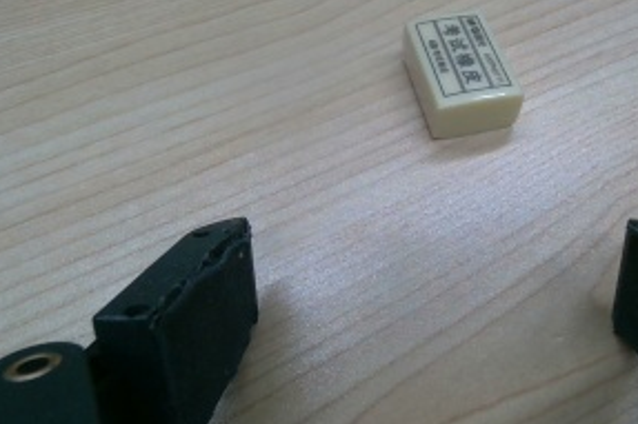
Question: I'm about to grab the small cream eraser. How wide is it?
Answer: About 24 mm

